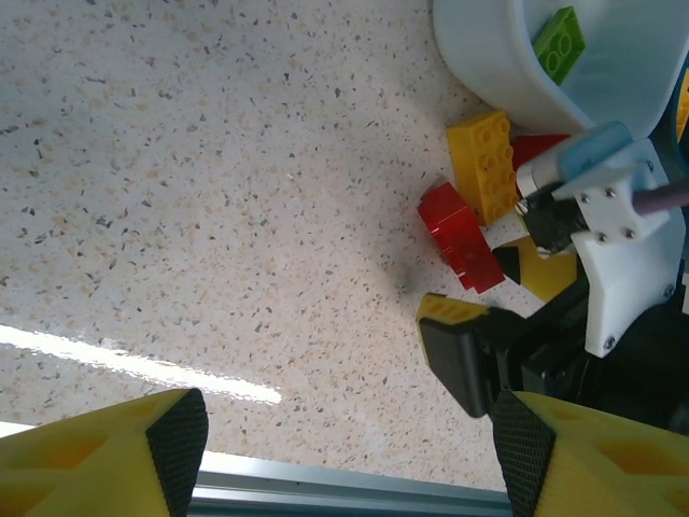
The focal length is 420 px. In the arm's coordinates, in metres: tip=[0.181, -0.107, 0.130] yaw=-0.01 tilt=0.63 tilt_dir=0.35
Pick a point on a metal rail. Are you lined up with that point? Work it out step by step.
Metal rail: at (323, 501)
Where the gripper would land if it went straight down: (201, 276)
Offset right in the image ≈ 0.062 m
Offset up in the image ≈ -0.163 m
Image right, in the arm's axes = (cos(yaw), sin(yaw)) = (cos(-0.01), sin(-0.01)) = (1.000, -0.010)
Image up, in the arm's axes = (-sin(yaw), cos(yaw)) = (0.010, 1.000)
Move = offset right × image right + offset up × image up = 0.062 × (1.000, -0.010) + (-0.163) × (0.010, 1.000) = (0.060, -0.164) m
Target = tip + move = (0.181, -0.107) + (0.060, -0.164) = (0.241, -0.271) m
Distance to move = √(0.060² + (-0.164)²) = 0.175 m
Lined up (within 0.02 m)? 0.175 ≥ 0.02, so no
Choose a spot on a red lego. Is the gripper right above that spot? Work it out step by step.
Red lego: at (461, 237)
Where the gripper would land if it went straight down: (201, 276)
Offset right in the image ≈ 0.134 m
Offset up in the image ≈ 0.008 m
Image right, in the arm's axes = (cos(yaw), sin(yaw)) = (cos(-0.01), sin(-0.01)) = (1.000, -0.010)
Image up, in the arm's axes = (-sin(yaw), cos(yaw)) = (0.010, 1.000)
Move = offset right × image right + offset up × image up = 0.134 × (1.000, -0.010) + 0.008 × (0.010, 1.000) = (0.134, 0.007) m
Target = tip + move = (0.181, -0.107) + (0.134, 0.007) = (0.315, -0.100) m
Distance to move = √(0.134² + 0.007²) = 0.134 m
Lined up (within 0.02 m)? 0.134 ≥ 0.02, so no
